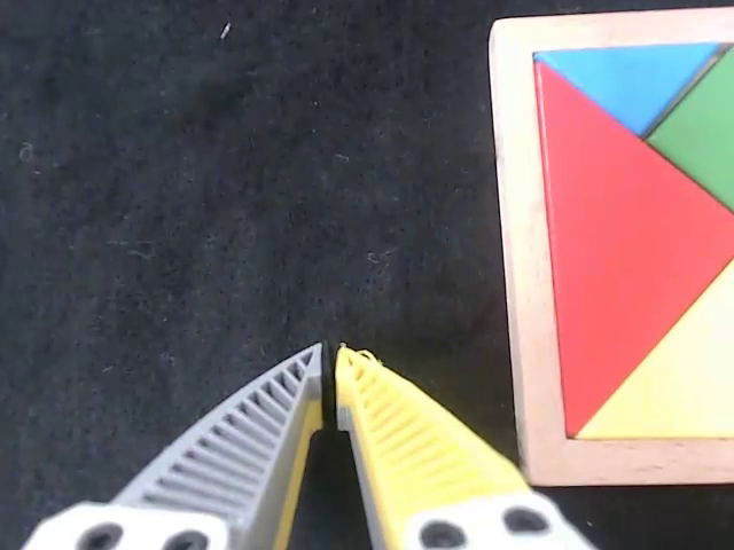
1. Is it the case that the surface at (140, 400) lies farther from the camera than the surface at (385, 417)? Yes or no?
Yes.
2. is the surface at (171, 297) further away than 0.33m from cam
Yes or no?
No.
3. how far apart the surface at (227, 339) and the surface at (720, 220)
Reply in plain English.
In the real scene, the surface at (227, 339) and the surface at (720, 220) are separated by 0.128m, point to point.
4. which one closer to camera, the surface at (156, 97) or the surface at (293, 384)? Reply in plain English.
Of the surface at (293, 384) and the surface at (156, 97), the one nearer the lens is the surface at (293, 384).
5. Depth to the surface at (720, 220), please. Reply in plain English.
The surface at (720, 220) appears at a camera distance of 0.130m.
